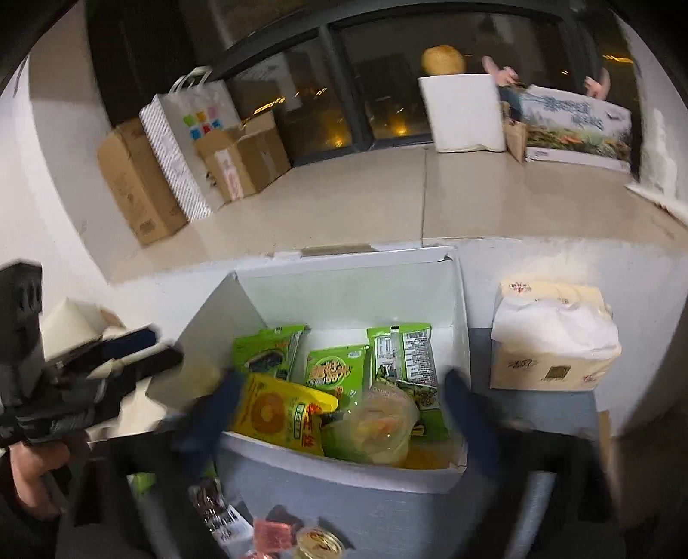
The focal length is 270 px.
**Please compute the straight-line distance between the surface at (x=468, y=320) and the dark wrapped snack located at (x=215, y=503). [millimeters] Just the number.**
366

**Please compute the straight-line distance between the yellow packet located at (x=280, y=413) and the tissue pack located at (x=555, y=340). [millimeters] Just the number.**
267

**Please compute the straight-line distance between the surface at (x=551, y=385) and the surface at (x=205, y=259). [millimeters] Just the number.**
501

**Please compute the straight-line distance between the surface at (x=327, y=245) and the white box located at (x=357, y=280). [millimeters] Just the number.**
53

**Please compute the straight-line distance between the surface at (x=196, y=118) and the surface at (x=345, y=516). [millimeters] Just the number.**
900

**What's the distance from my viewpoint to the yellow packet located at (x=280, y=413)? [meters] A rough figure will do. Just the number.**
0.25

